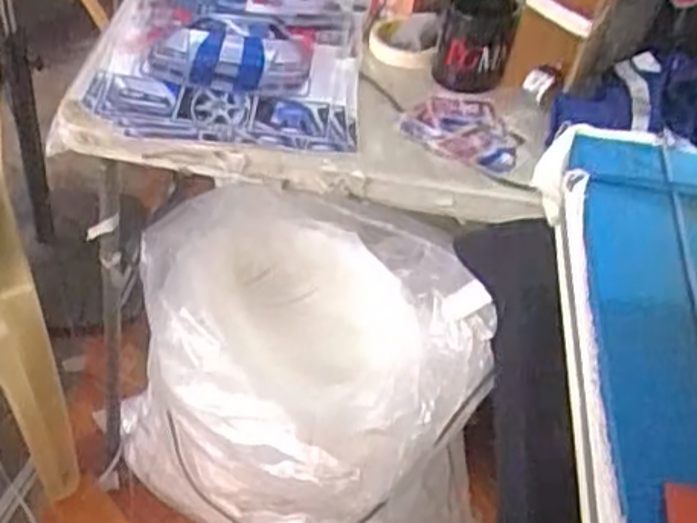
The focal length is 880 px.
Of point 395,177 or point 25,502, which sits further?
point 25,502

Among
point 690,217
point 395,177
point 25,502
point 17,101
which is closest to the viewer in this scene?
point 690,217

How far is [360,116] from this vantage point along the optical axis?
3.736 feet

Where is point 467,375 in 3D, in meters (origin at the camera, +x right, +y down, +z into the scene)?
(0.150, 0.150, 1.182)

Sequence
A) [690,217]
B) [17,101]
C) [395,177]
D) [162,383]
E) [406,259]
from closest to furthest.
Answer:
[690,217] < [395,177] < [162,383] < [406,259] < [17,101]

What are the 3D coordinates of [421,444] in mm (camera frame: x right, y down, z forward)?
(93, 242, 1179)

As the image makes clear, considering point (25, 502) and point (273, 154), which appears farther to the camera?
point (25, 502)

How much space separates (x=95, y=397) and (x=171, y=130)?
828 mm

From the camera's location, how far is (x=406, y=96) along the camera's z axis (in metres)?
1.169

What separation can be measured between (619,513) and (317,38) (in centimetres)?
95.2

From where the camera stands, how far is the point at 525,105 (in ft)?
3.818

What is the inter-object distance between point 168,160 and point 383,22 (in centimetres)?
39.8

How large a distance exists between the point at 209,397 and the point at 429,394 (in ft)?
0.918

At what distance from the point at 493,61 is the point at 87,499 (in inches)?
39.72

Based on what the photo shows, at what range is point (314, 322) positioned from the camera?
4.759 feet

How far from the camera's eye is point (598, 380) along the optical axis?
0.466 m

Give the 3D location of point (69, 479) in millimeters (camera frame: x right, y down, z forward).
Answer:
(-498, 391, 1496)

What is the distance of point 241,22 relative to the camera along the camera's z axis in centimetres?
123.5

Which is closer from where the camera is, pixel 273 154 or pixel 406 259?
pixel 273 154

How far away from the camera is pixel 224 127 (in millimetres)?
1057

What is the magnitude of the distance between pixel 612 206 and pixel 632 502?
0.697 feet

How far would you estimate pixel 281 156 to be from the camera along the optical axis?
101.8cm

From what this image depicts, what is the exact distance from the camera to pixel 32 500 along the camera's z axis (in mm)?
1505
